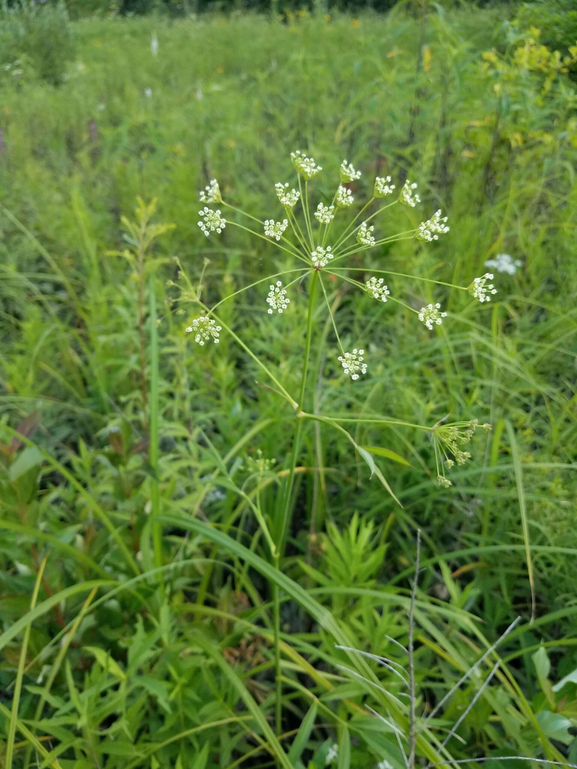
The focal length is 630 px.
the green stem located at (x=155, y=424) depth estimate ... 48.6 cm
true width of the narrow green leaf located at (x=303, y=733) ... 0.9 cm
the narrow green leaf located at (x=303, y=733) camera range ... 43.6 cm
the main stem located at (x=284, y=516) distance to camera ... 39.1 cm
the green stem located at (x=155, y=424) / the narrow green leaf located at (x=303, y=733) distance ... 24.5 cm
